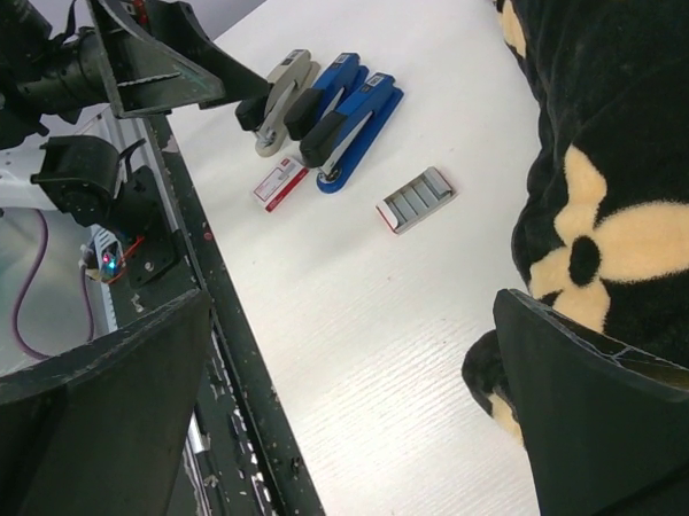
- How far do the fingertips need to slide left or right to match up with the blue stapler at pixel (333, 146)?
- Left by 2.4 centimeters.
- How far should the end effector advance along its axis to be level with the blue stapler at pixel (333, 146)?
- 33.6 centimeters.
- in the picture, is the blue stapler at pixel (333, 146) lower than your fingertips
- No.
